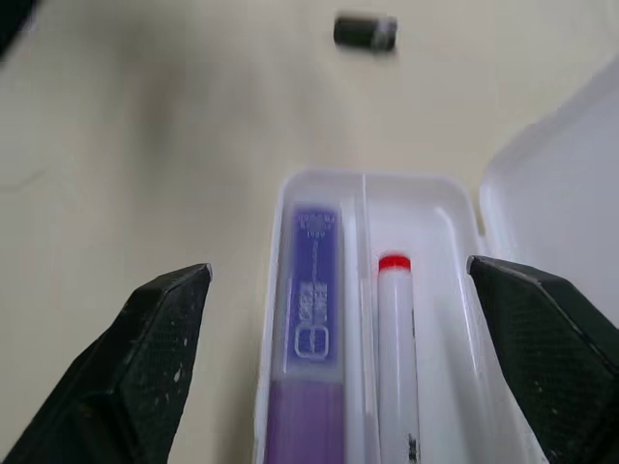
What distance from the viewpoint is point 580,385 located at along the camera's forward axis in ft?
0.204

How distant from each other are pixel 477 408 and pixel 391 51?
0.216m

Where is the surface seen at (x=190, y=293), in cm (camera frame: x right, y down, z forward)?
(-2.6, 1.4, 8.9)

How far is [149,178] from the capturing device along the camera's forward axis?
0.191 m

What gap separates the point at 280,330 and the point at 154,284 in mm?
80

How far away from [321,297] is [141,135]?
0.427 ft

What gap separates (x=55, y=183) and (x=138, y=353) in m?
0.161

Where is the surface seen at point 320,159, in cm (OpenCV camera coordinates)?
(0.9, -3.9, 20.5)

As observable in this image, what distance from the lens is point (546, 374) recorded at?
0.231 ft

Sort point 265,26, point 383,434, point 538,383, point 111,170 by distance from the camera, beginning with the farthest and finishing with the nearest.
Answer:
point 265,26 → point 111,170 → point 383,434 → point 538,383

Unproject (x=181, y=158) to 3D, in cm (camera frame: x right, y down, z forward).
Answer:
(-6.4, -3.9, 19.9)

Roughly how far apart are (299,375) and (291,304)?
0.090ft

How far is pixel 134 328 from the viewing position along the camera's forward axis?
0.067m

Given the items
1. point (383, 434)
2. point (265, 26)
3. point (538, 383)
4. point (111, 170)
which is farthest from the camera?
point (265, 26)

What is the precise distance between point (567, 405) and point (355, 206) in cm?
13.5

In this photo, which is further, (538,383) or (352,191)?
(352,191)

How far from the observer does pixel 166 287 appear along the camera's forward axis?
78 millimetres

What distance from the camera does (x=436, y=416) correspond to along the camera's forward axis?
15.1 cm

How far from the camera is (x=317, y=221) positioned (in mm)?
178

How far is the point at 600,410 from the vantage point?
0.195 ft

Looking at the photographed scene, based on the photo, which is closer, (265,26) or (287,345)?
(287,345)

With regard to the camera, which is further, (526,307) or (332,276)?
(332,276)

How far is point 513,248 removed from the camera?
16.3cm
